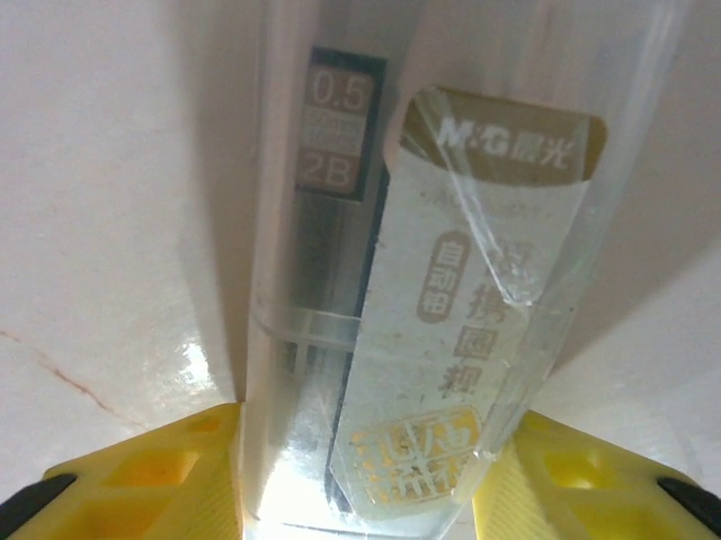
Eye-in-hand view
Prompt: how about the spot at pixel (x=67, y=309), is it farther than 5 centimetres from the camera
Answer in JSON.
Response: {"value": true}

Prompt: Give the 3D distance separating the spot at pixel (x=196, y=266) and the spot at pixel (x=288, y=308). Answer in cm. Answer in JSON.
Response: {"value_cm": 2.2}

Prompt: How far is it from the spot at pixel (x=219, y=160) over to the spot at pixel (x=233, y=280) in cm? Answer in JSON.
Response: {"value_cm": 2.2}

